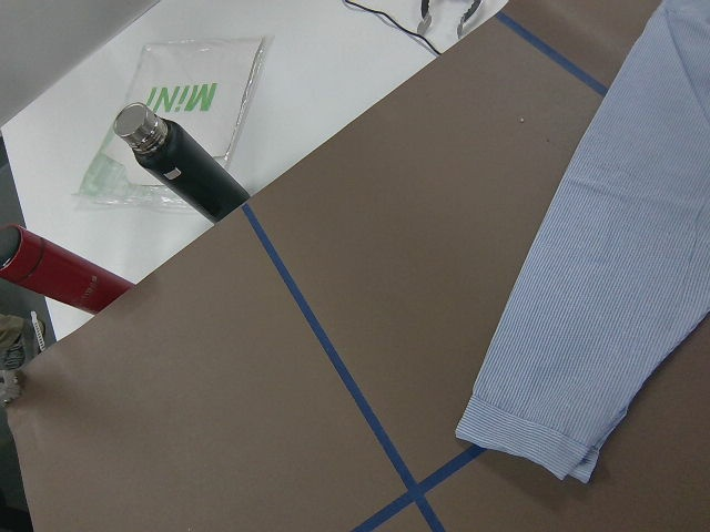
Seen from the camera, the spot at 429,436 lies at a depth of 19.0 inches.
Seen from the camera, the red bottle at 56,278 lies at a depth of 25.1 inches.
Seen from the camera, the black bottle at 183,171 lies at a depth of 25.4 inches.
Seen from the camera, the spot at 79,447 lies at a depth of 23.8 inches.
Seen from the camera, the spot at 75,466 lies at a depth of 23.4 inches.
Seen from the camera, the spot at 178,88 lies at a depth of 37.0 inches.
